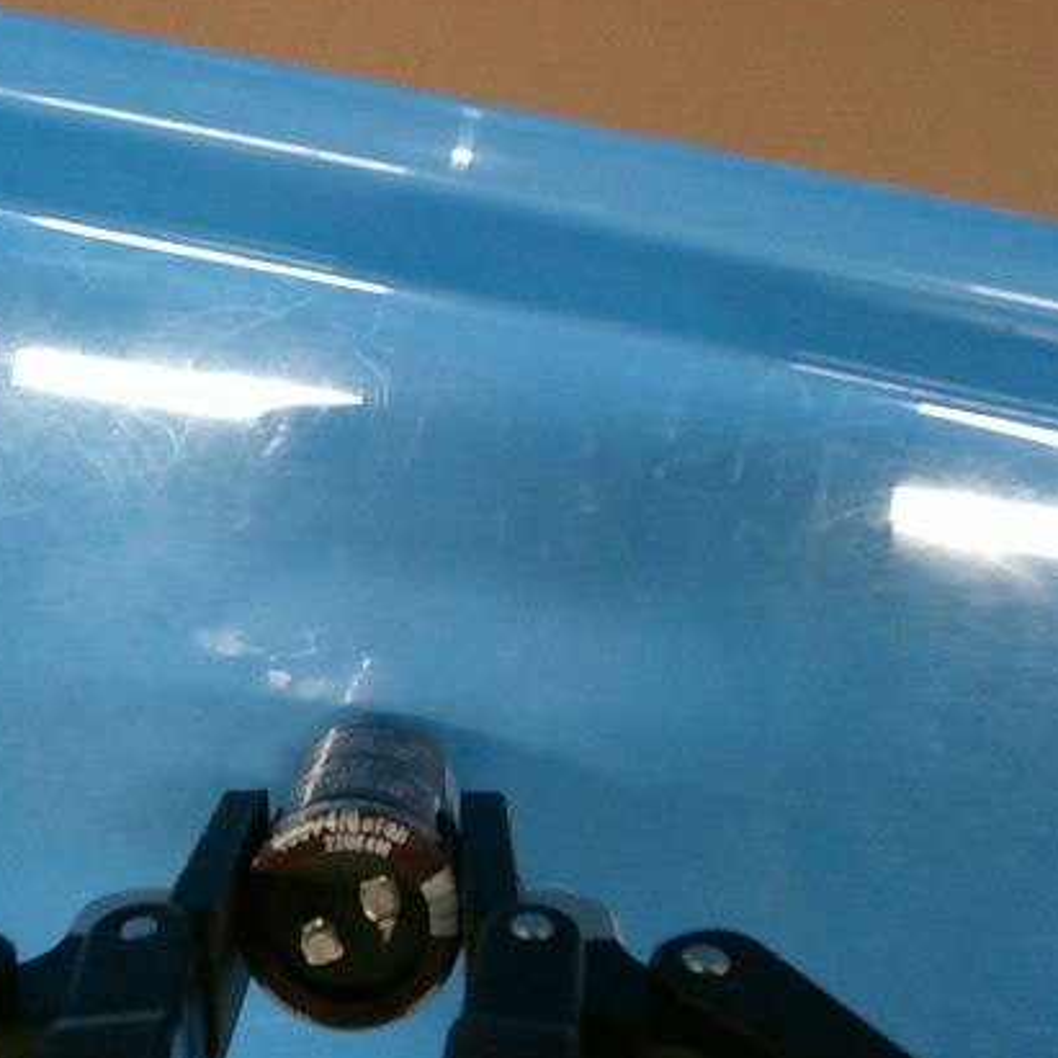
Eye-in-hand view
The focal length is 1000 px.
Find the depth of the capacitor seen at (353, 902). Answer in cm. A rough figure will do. That's 13 cm.
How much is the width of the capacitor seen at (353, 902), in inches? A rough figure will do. Maybe 1 in.
